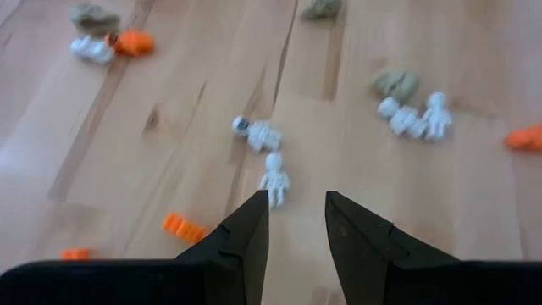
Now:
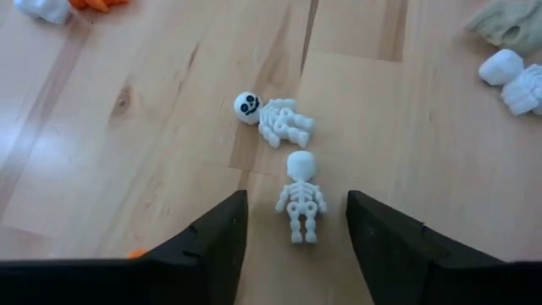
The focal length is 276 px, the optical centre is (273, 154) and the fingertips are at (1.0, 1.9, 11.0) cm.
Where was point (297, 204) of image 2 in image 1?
[273, 183]
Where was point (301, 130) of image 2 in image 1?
[274, 140]
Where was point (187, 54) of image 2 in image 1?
[198, 89]
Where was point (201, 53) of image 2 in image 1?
[208, 88]
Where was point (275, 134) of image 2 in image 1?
[258, 142]
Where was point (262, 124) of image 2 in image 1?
[251, 136]
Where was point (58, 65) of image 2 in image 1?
[101, 94]
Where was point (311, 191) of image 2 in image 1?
[281, 175]
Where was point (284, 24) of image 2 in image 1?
[262, 75]
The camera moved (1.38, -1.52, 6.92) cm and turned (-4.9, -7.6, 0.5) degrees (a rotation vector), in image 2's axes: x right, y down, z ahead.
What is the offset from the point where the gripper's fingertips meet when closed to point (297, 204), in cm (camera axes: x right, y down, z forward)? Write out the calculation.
Match in image 1: (273, 183)
Lens distortion: small
Corrected for the turn = (273, 183) rotated by (4.9, 7.6, -0.5) degrees = (310, 159)
Shift in y = 159 - 204 = -45 px
Pixels from centre = 159 - 154 = 5 px
Depth = (focal length * move down - pixels from centre * move ahead) / shift = (276 * (-1.52) - 5 * 6.92) / (-45) = (-419.52 - 34.6) / (-45) = -454.12 / (-45) = 10.1 cm
Right of the camera = (x - centre x) * depth / focal length = (297 - 273) * 10.1 / 276 = 0.9 cm
Down from the camera = (y - centre y) * depth / focal length = (204 - 154) * 10.1 / 276 = 1.8 cm
From the fingertips = (right, down, depth) - fingertips = (0.9, 1.8, 10.1) - (1.0, 1.9, 11.0) = (-0.1, -0.1, -0.9) cm
Between the fingers? yes
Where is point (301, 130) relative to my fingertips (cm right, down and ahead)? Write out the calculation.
Match in image 1: (274, 140)
Lens distortion: small
Corrected for the turn = (274, 140) rotated by (4.9, 7.6, -0.5) degrees = (311, 116)
Shift in y = 116 - 130 = -14 px
Pixels from centre = 116 - 154 = -38 px
Depth = (focal length * move down - pixels from centre * move ahead) / shift = (276 * (-1.52) - (-38) * 6.92) / (-14) = (-419.52 - (-262.96)) / (-14) = -156.56 / (-14) = 11.2 cm
Right of the camera = (x - centre x) * depth / focal length = (301 - 273) * 11.2 / 276 = 1.1 cm
Down from the camera = (y - centre y) * depth / focal length = (130 - 154) * 11.2 / 276 = -1.0 cm
From the fingertips = (right, down, depth) - fingertips = (1.1, -1.0, 11.2) - (1.0, 1.9, 11.0) = (0.1, -2.9, 0.2) cm
Between the fingers? no
